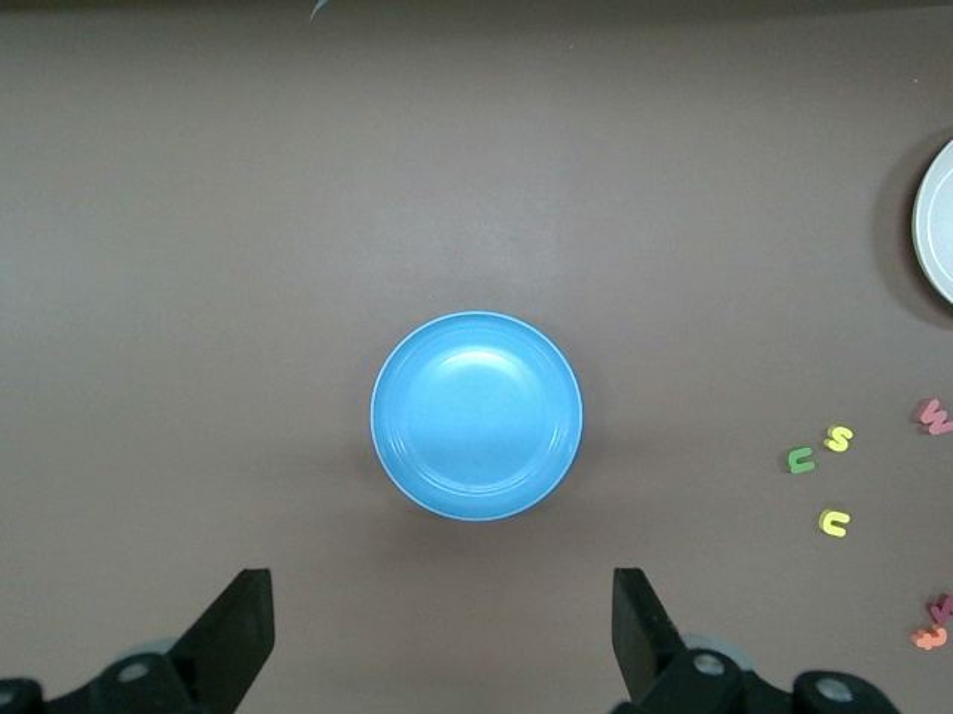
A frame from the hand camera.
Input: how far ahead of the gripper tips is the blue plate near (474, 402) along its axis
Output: 39.2 centimetres
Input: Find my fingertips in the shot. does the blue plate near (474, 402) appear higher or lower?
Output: higher
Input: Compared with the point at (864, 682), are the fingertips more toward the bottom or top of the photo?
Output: top
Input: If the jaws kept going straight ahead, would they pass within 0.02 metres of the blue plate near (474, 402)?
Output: yes
